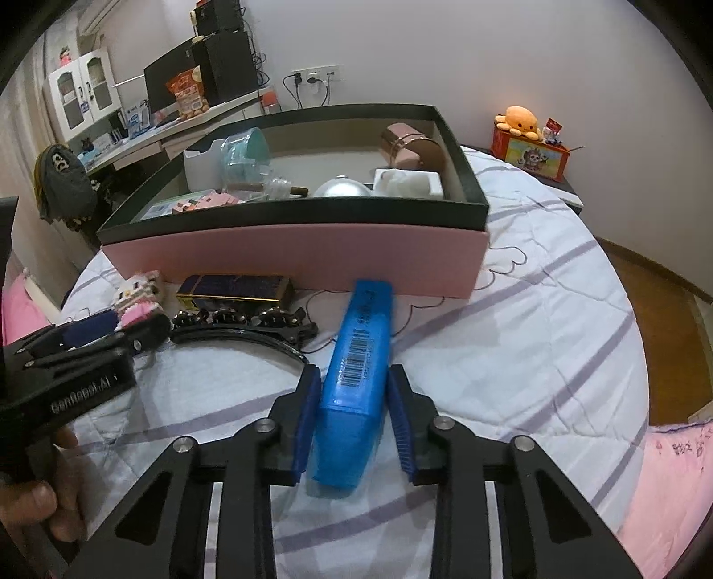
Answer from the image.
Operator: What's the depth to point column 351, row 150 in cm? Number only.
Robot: 28.1
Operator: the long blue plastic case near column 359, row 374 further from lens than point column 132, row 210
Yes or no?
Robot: no
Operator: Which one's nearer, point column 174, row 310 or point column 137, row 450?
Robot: point column 137, row 450
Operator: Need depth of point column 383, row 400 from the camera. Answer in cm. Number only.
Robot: 10.5
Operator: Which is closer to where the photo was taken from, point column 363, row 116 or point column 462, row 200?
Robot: point column 462, row 200
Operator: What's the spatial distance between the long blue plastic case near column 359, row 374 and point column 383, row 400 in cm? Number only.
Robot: 1.4
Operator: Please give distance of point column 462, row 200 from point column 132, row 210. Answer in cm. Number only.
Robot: 27.1
